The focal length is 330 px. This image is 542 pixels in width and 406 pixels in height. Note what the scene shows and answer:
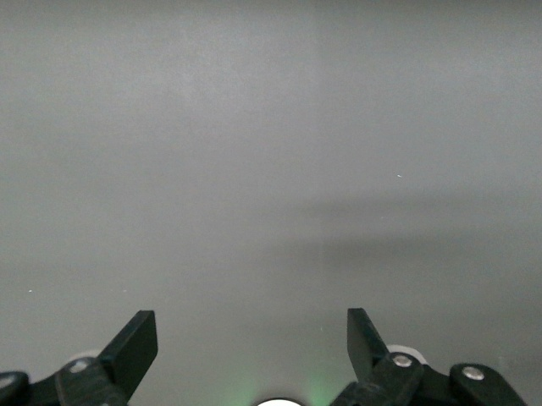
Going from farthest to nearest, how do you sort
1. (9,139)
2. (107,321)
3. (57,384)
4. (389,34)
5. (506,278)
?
(107,321) → (506,278) → (9,139) → (389,34) → (57,384)

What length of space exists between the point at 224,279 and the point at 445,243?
1.341 ft

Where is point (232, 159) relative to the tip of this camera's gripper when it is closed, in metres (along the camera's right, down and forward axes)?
(-0.060, -0.143, 0.395)

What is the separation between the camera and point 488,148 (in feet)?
1.787

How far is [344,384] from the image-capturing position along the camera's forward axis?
2.191 feet

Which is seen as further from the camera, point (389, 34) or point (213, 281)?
point (213, 281)

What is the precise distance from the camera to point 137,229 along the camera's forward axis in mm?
596

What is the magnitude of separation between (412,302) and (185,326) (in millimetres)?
440

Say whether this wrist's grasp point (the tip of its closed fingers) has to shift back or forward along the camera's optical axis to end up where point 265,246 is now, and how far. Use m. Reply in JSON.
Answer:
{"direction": "forward", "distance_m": 0.433}

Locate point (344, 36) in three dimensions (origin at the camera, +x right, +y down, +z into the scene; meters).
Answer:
(0.110, -0.265, 0.508)

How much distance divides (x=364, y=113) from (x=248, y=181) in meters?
0.223

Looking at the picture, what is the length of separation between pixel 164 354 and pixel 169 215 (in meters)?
0.297

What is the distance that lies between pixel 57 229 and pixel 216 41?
440 millimetres

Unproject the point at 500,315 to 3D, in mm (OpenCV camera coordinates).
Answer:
(432, 209, 621)

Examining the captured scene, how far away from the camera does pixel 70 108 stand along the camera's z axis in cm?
54.5

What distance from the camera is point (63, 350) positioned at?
2.179 ft

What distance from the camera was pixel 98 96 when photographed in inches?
21.23

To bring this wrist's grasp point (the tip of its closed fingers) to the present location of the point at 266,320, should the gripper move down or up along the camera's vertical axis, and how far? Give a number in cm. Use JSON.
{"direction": "down", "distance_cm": 16.0}

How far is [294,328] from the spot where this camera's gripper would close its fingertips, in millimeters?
507

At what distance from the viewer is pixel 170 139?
1.817 feet

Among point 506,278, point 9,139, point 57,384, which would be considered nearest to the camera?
point 57,384

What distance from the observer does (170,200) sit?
1.905ft

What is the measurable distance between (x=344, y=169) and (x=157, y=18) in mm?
383

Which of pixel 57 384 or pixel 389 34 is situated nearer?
pixel 57 384

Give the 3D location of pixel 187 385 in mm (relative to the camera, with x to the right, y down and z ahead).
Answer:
(-179, 373, 679)

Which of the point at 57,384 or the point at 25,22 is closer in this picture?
the point at 57,384

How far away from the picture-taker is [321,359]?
654 mm
